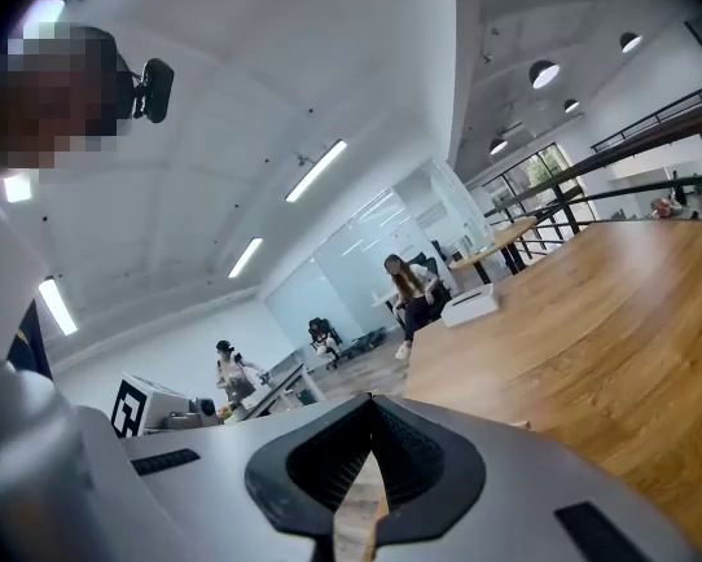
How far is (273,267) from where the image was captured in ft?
15.063

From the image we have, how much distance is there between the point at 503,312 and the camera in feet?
1.636

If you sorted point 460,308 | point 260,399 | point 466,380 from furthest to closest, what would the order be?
point 260,399 → point 460,308 → point 466,380

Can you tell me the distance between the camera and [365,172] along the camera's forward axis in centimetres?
336.0

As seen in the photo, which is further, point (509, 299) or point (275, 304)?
point (275, 304)

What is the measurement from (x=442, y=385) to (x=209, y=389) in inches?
179.99

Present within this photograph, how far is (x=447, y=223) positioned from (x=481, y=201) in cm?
239.2

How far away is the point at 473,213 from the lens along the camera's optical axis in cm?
286.0

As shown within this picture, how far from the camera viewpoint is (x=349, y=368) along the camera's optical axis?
3.353 meters

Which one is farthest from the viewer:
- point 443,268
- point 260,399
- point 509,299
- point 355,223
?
point 355,223

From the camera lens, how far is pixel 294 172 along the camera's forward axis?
3269 millimetres

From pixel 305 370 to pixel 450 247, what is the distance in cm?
333.0

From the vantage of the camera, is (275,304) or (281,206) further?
(275,304)

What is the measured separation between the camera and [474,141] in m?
3.867

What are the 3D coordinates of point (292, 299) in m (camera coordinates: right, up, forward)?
(-1.402, -0.434, 4.584)

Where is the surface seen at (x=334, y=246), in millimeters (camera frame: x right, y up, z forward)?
(-326, 685, 3909)

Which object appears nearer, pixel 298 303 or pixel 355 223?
pixel 355 223

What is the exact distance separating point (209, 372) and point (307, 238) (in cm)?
346.9

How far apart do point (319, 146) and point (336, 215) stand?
126.5 centimetres

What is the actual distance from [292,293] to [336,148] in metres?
3.207

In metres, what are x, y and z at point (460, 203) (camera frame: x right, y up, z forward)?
(1.894, 1.399, 3.055)

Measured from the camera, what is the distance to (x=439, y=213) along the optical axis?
3.492 metres

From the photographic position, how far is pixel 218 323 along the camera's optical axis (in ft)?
13.384
